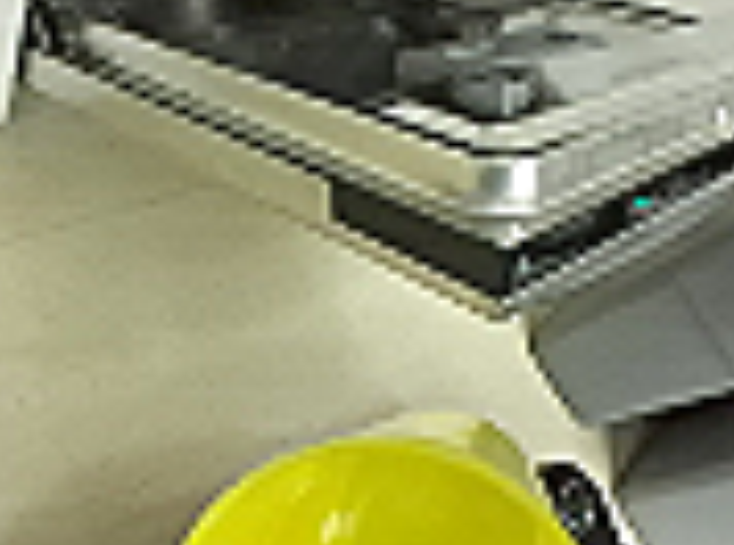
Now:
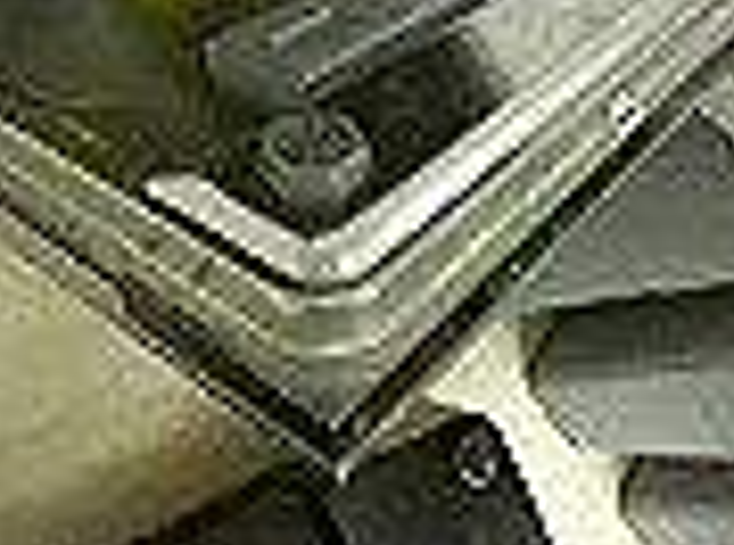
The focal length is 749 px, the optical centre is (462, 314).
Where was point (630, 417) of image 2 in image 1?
[724, 528]
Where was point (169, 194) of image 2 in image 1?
[380, 103]
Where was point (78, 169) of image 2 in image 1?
[310, 100]
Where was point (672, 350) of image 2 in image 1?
out of view
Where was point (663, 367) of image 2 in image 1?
out of view
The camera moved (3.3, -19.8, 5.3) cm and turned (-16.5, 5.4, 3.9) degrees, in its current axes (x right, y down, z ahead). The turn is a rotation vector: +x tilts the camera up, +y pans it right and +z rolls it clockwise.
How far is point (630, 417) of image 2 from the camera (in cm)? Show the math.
Match in image 1: (724, 528)
Lens distortion: small
With the camera's turn undone = (724, 528) rotated by (16.5, -5.4, -3.9) degrees = (645, 289)
Shift in y = 289 - 417 = -128 px
Pixels from centre = 289 - 314 = -25 px
Depth = (focal length · move down - pixels from centre · move ahead) / shift = (749 · (-19.8) - (-25) · 5.3) / (-128) = (-14830.2 - (-132.5)) / (-128) = -14697.7 / (-128) = 114.8 cm
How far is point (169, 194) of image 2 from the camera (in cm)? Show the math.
Match in image 1: (380, 103)
Lens distortion: small
With the camera's turn undone = (380, 103) rotated by (16.5, -5.4, -3.9) degrees = (266, -155)
Shift in y = -155 - 194 = -349 px
Pixels from centre = -155 - 314 = -469 px
Depth = (focal length · move down - pixels from centre · move ahead) / shift = (749 · (-19.8) - (-469) · 5.3) / (-349) = (-14830.2 - (-2485.7)) / (-349) = -12344.5 / (-349) = 35.4 cm
